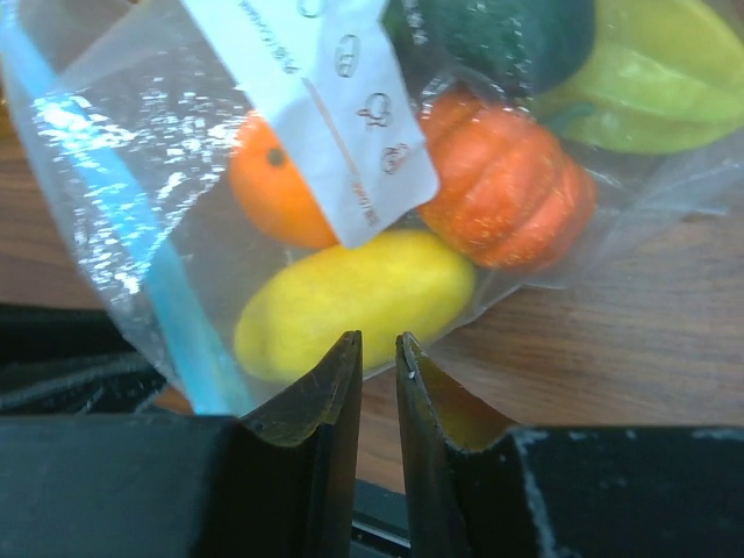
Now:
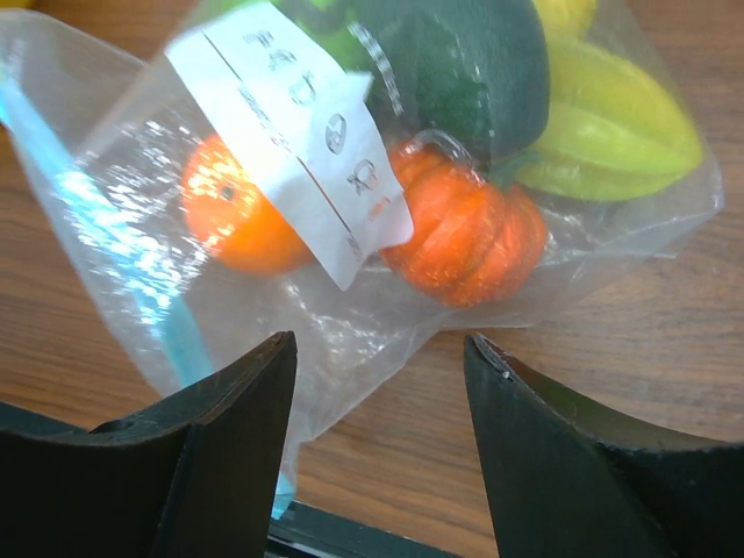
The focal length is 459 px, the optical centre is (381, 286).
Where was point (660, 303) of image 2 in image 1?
[709, 251]
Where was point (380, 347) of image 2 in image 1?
hidden
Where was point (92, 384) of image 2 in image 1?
hidden
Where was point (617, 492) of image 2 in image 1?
on the gripper
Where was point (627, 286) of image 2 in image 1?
[670, 233]
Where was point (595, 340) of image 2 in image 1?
[635, 293]
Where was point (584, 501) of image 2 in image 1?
on the gripper
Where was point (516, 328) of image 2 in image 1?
[548, 282]
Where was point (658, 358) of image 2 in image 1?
[706, 312]
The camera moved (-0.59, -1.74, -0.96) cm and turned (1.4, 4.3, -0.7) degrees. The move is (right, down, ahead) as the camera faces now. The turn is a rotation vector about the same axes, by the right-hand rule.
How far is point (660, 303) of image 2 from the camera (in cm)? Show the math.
Same point in image 1: (709, 251)
Lens distortion: small
With the camera's turn undone = (709, 251) rotated by (-1.4, -4.3, 0.7) degrees = (659, 267)
Disparity in y = 267 - 303 = -36 px
Pixels from centre = 267 - 286 = -19 px
Depth = (focal length * move down - pixels from centre * move ahead) / disparity = (459 * (-1.74) - (-19) * (-0.96)) / (-36) = (-798.66 - 18.24) / (-36) = -816.9 / (-36) = 22.7 cm
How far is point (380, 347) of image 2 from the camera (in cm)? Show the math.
Same point in image 1: hidden, so can't triangulate
Estimated depth: about 25.9 cm
